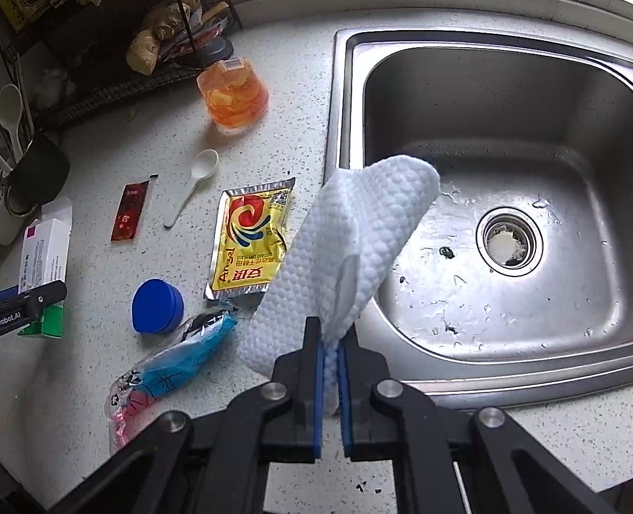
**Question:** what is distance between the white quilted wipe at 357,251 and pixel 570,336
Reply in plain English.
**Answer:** Measured in 3D, the distance from the white quilted wipe at 357,251 to pixel 570,336 is 37.7 centimeters.

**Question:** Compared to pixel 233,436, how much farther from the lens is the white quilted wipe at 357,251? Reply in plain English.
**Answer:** With pixel 233,436 set to zero depth, the white quilted wipe at 357,251 sits at 4.8 centimeters.

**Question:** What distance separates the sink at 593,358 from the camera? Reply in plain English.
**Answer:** The camera is separated from the sink at 593,358 by 15.6 centimeters.

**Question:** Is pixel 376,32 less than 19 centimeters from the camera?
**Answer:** no

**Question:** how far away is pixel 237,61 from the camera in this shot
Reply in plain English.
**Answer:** The camera is separated from pixel 237,61 by 25.6 centimeters.

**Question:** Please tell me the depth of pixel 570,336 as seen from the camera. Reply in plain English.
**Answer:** The distance between the camera and pixel 570,336 comes out to 31.1 centimeters.

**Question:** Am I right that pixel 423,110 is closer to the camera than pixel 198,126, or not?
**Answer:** no

